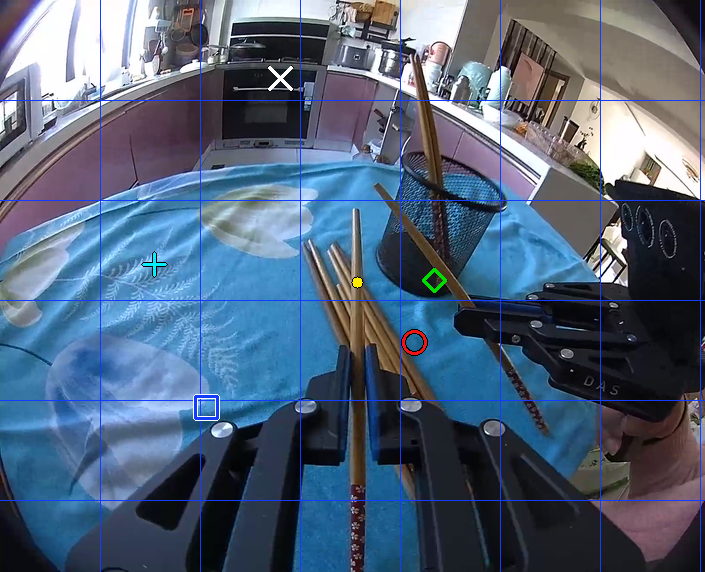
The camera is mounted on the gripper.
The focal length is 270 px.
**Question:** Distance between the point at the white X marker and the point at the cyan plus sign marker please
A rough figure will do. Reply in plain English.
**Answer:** As the crow flies, the point at the white X marker to the point at the cyan plus sign marker is 86in.

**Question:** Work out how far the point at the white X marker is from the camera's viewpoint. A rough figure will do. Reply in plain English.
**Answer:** Measured from the camera, the point at the white X marker is 64in away.

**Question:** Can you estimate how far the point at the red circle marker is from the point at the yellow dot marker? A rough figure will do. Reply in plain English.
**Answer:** The straight-line distance between the point at the yellow dot marker and the point at the red circle marker is 3in.

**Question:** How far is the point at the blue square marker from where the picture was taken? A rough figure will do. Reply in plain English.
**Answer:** The point at the blue square marker sits 5in from the camera.

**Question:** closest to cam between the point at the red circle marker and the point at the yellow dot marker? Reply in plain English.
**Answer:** Of the point at the red circle marker and the point at the yellow dot marker, the shallower in depth is the point at the yellow dot marker.

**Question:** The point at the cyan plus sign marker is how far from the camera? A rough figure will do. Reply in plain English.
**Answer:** In this image, the depth of the point at the cyan plus sign marker is roughly 7in.

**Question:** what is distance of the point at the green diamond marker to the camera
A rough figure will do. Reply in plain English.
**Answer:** The point at the green diamond marker appears at a camera distance of 9in.

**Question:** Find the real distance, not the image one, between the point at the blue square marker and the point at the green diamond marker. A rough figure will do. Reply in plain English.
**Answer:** Going straight from the point at the blue square marker to the point at the green diamond marker covers 8in.

